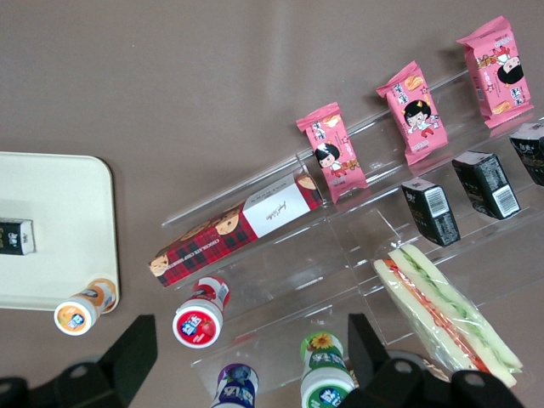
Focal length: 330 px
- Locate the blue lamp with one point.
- The camera can't see the blue lamp from here.
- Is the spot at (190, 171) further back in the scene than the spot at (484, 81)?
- Yes.
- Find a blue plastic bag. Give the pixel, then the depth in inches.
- I can't spot any blue plastic bag.
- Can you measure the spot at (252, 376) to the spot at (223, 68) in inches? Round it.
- 16 inches.
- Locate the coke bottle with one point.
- I don't see any coke bottle in this image.
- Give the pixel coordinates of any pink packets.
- (331, 153)
